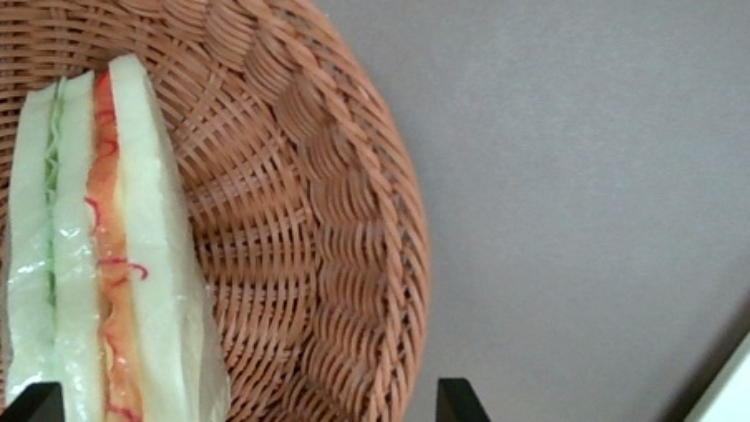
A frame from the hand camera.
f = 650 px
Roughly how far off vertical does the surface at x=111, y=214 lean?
~50 deg
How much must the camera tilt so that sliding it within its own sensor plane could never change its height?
~16 deg
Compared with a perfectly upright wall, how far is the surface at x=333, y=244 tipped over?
~28 deg
